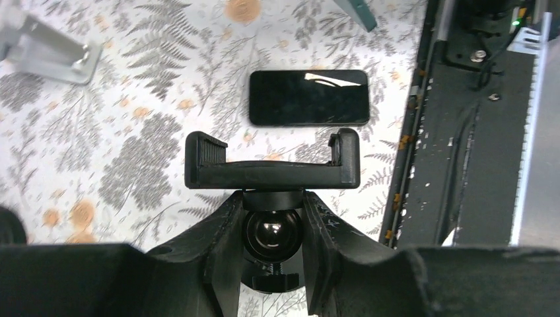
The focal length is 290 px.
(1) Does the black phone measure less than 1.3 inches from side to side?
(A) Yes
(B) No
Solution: B
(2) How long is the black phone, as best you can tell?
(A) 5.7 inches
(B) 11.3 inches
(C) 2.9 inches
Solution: A
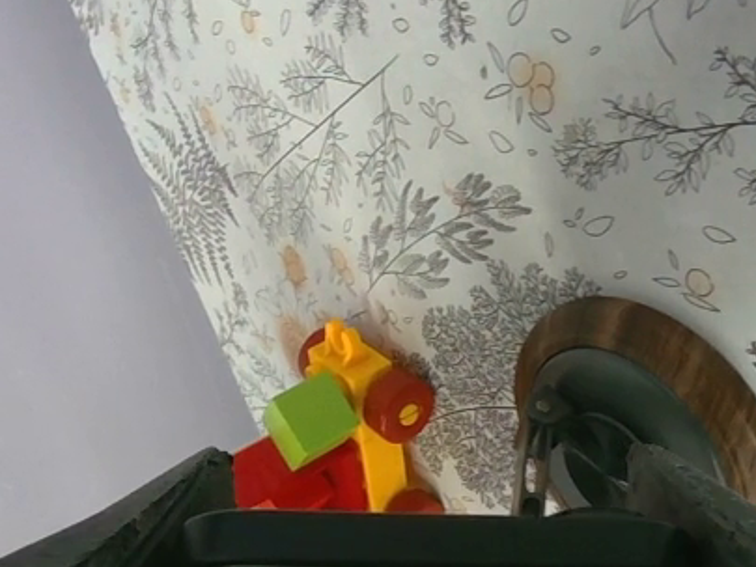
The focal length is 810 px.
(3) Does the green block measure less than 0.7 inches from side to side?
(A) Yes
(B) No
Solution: B
